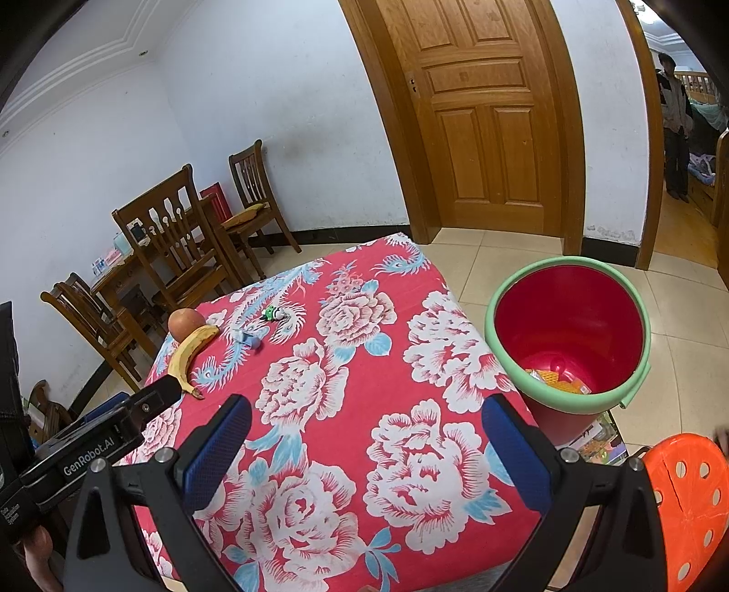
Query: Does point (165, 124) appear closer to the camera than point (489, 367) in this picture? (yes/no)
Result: no
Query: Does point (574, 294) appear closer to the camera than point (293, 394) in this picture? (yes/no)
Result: no
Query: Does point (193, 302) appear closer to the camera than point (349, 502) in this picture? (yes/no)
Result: no
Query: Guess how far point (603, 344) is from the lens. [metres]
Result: roughly 0.349 m
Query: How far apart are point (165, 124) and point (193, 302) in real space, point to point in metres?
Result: roughly 2.169 m
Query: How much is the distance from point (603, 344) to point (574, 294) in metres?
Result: roughly 0.109 m
